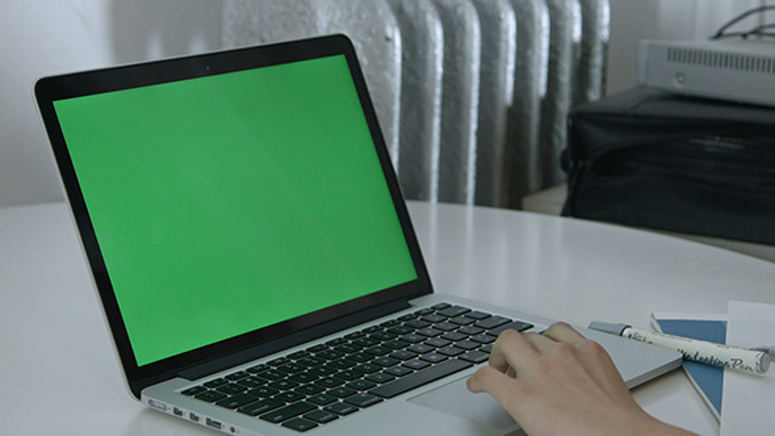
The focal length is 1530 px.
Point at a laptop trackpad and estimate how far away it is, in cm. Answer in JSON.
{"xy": [465, 405], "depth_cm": 89.6}
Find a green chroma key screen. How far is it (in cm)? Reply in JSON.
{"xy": [233, 200], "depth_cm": 103.1}
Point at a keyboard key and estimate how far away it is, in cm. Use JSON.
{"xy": [419, 378], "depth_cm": 93.2}
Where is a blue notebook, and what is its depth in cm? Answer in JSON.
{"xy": [695, 369], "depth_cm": 96.9}
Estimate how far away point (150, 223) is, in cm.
98.2
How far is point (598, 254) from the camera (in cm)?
126.4
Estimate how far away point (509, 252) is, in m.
1.27
